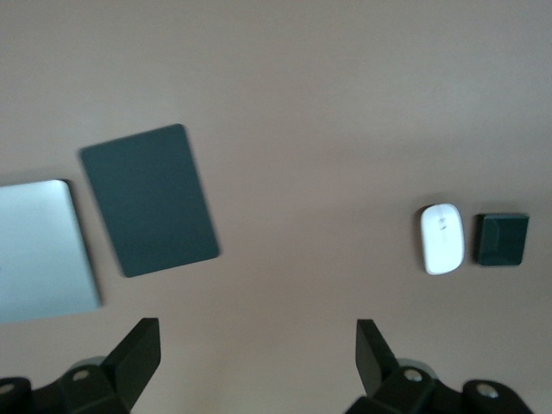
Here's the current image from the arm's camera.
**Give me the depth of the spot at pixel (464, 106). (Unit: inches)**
19.1

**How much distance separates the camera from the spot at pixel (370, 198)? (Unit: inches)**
20.2

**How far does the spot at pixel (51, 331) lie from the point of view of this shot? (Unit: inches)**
21.4

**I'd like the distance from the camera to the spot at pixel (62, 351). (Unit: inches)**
21.7

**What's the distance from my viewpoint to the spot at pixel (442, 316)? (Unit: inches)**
22.0

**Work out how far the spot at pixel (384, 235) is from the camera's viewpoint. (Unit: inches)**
20.7

